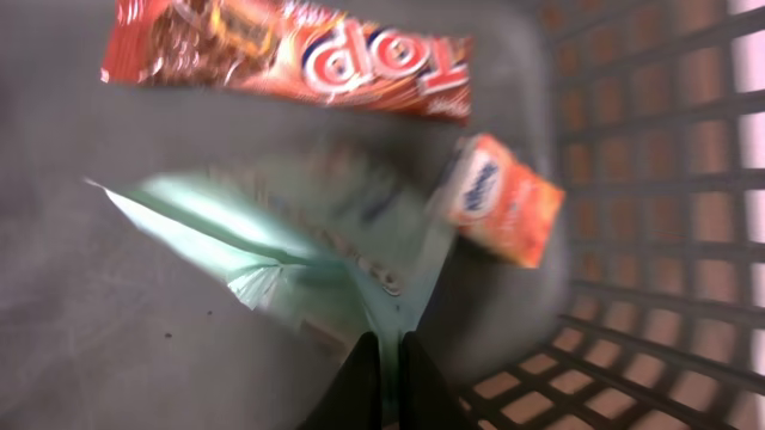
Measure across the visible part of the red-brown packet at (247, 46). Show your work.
Physical size ≈ 16.4 cm
Edges: (113, 31), (467, 72)
Size in pixels = sqrt((467 - 113)^2 + (72 - 31)^2) = 356 px
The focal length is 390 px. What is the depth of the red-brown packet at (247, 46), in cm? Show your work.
Distance from the camera = focal length * physical size / size in pixels = 390 * 16.4 / 356 = 18.0 cm
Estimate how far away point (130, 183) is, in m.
0.161
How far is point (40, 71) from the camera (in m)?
0.148
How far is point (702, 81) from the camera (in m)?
0.189
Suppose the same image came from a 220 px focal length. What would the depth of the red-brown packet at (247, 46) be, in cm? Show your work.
Distance from the camera = focal length * physical size / size in pixels = 220 * 16.4 / 356 = 10.1 cm
